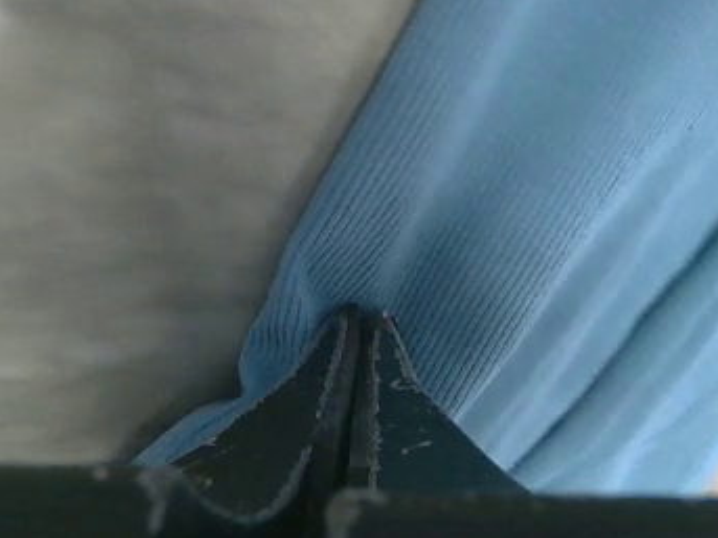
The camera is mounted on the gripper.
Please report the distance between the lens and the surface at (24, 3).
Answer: Relative to the camera, the surface at (24, 3) sits at a depth of 3.8 in.
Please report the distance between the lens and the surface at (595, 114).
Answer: Relative to the camera, the surface at (595, 114) sits at a depth of 5.9 in.
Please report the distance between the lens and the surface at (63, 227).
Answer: Relative to the camera, the surface at (63, 227) sits at a depth of 4.6 in.
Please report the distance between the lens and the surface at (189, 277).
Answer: Relative to the camera, the surface at (189, 277) sits at a depth of 5.2 in.
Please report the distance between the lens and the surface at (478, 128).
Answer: Relative to the camera, the surface at (478, 128) sits at a depth of 5.5 in.
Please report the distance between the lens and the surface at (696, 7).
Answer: Relative to the camera, the surface at (696, 7) sits at a depth of 5.8 in.
